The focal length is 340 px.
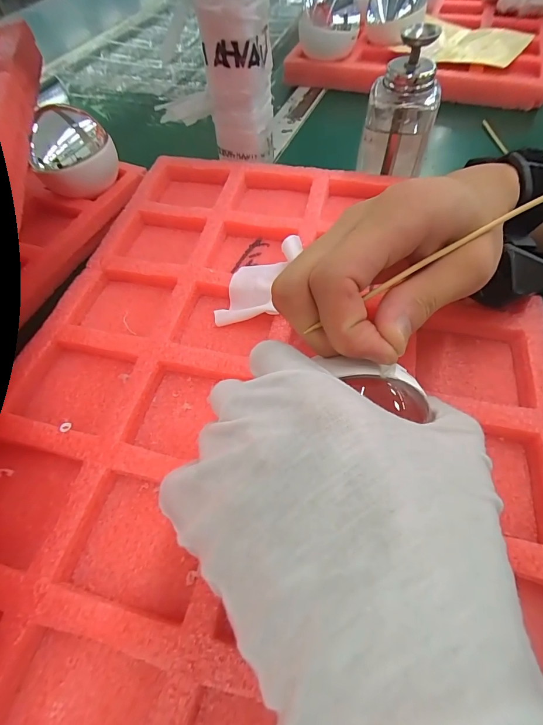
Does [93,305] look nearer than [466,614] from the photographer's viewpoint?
No

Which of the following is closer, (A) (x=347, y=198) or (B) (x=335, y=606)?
(B) (x=335, y=606)

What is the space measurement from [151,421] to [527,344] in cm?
24.1

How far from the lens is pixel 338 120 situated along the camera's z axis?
1.472 feet

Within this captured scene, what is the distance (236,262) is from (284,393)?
0.19 metres

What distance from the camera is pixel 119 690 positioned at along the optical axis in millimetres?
146

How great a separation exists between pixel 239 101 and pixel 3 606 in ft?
1.25

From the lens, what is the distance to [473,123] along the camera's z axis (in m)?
0.41

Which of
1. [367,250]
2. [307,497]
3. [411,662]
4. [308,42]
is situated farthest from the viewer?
[308,42]

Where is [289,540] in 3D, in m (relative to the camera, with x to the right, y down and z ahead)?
(0.005, 0.050, 0.094)

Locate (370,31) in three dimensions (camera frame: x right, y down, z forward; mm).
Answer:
(138, -459, 467)

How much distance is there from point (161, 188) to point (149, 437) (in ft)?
0.81

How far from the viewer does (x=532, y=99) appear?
400 mm

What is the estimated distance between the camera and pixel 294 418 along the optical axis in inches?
4.26

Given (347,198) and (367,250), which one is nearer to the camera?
(367,250)

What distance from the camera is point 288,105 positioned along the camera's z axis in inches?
17.54

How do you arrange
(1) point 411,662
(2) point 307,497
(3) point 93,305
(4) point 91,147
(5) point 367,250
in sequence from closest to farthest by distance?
(1) point 411,662 < (2) point 307,497 < (5) point 367,250 < (3) point 93,305 < (4) point 91,147

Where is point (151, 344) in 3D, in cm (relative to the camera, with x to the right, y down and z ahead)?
(-7.9, -1.2, 22.2)

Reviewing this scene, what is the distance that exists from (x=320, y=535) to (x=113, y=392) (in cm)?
17.7

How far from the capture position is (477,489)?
11.1cm

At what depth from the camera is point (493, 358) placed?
0.728 ft

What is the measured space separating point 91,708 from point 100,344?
184 mm

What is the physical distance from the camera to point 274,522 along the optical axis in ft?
0.32
